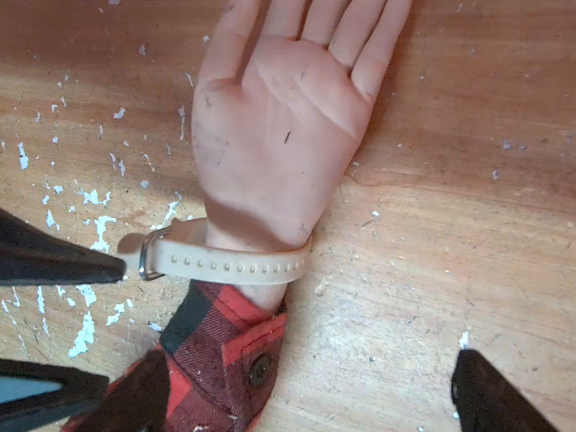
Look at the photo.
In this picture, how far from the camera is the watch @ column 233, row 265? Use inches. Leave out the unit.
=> 6.5
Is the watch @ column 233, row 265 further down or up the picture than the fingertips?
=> up
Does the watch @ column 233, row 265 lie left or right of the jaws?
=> left
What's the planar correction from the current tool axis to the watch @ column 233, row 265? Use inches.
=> left by 1.5; down by 1.0
